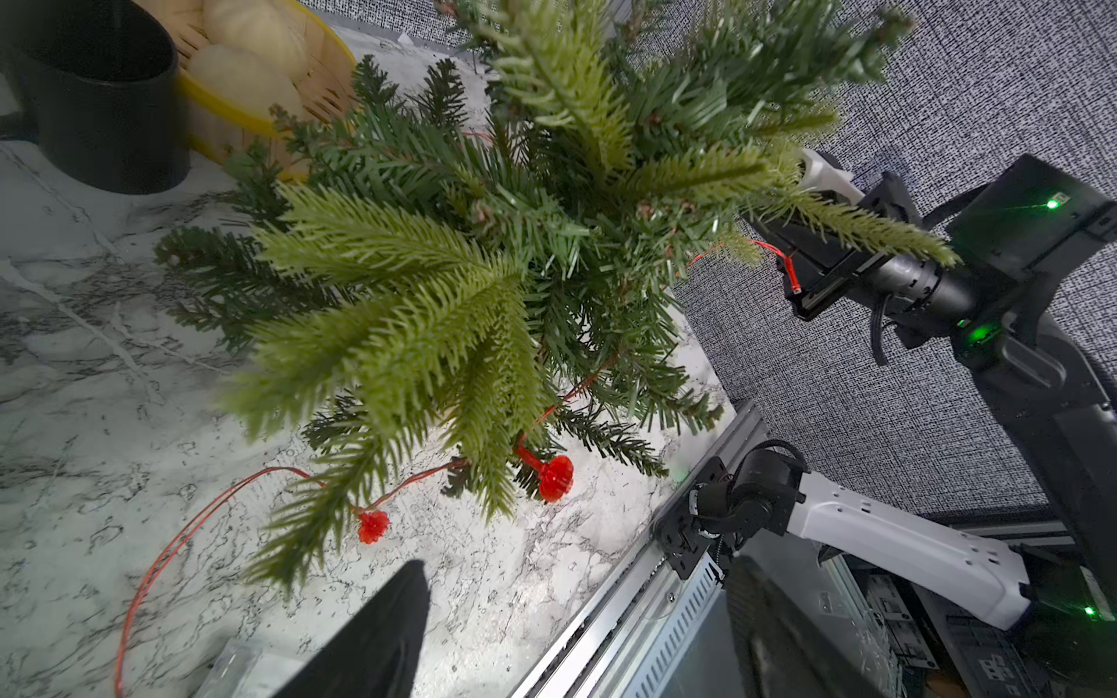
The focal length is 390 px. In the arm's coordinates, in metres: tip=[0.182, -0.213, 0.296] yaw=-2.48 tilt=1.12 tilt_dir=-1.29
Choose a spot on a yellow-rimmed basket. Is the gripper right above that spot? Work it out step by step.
Yellow-rimmed basket: at (223, 129)
Spot straight below the gripper: (336, 588)
Gap right in the image ≈ -0.172 m
Gap up in the image ≈ 0.303 m
Image right, in the arm's axes = (cos(yaw), sin(yaw)) = (cos(-2.48), sin(-2.48)) = (-0.789, -0.614)
Image up, in the arm's axes = (-sin(yaw), cos(yaw)) = (0.614, -0.789)
Move = gap right * image right + gap up * image up = -0.172 * (-0.789, -0.614) + 0.303 * (0.614, -0.789) = (0.322, -0.133) m
New position = tip + move = (0.182, -0.213) + (0.322, -0.133) = (0.504, -0.346) m
Distance to move = sqrt(0.322^2 + (-0.133)^2) = 0.348 m
Lined up (within 0.02 m)? 0.348 >= 0.02, so no
